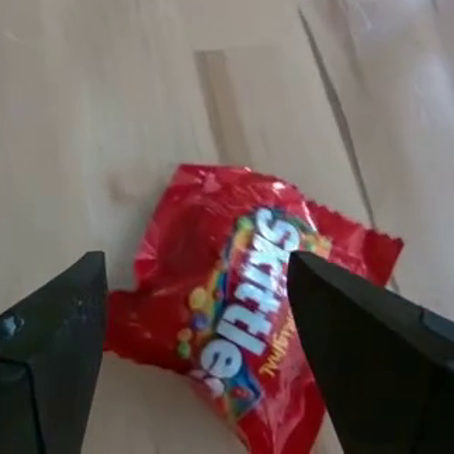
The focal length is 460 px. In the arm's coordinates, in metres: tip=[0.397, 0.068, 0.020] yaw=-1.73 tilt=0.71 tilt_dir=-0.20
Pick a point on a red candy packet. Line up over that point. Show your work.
Red candy packet: pixel (203, 322)
Going straight down, the gripper lands at: (205, 283)
Offset right in the image: about -0.001 m
Offset up in the image: about -0.010 m
Image right, in the arm's axes = (cos(yaw), sin(yaw)) = (cos(-1.73), sin(-1.73)) = (-0.159, -0.987)
Image up, in the arm's axes = (-sin(yaw), cos(yaw)) = (0.987, -0.159)
Move = offset right * image right + offset up * image up = -0.001 * (-0.159, -0.987) + (-0.010) * (0.987, -0.159) = (-0.010, 0.003) m
Goal = tip + move = (0.397, 0.068) + (-0.010, 0.003) = (0.387, 0.071) m
Length of the move = sqrt((-0.010)^2 + 0.003^2) = 0.010 m
Lined up to begin with (within 0.02 m)? 0.010 < 0.02, so yes
